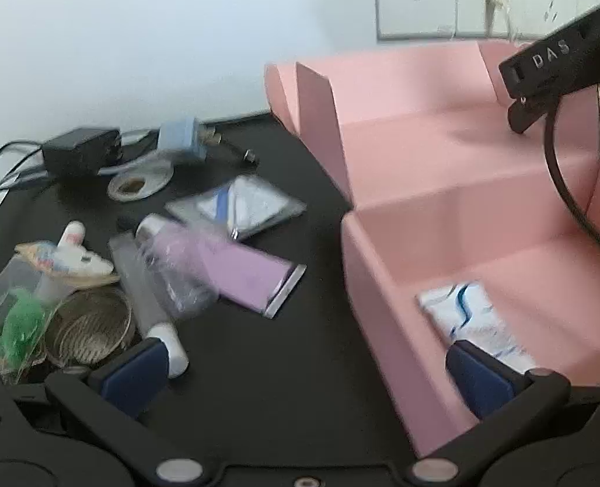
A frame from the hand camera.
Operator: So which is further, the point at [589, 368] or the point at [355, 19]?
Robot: point at [355, 19]
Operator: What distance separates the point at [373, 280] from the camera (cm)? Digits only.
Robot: 16.9
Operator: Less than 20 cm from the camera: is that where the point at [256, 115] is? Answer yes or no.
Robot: no
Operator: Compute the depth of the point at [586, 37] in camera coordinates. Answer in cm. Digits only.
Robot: 15.9
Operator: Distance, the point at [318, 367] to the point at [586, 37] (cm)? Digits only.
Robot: 20.8
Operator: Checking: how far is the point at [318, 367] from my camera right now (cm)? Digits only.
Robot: 20.1
